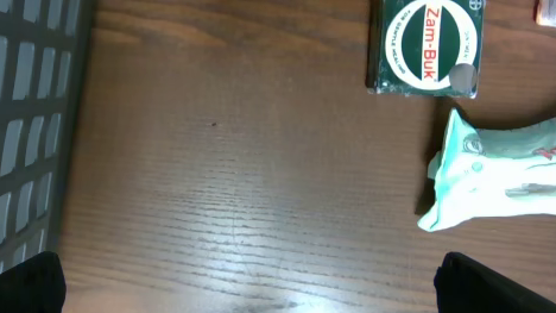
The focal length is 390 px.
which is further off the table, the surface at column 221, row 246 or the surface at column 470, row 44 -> The surface at column 470, row 44
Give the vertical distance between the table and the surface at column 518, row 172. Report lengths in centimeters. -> 3.8 cm
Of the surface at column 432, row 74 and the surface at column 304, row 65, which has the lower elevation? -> The surface at column 304, row 65
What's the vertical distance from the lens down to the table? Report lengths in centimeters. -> 26.9 cm
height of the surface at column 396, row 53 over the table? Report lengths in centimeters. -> 2.6 cm
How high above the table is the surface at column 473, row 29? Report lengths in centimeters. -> 2.6 cm
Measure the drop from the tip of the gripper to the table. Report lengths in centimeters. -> 17.9 cm
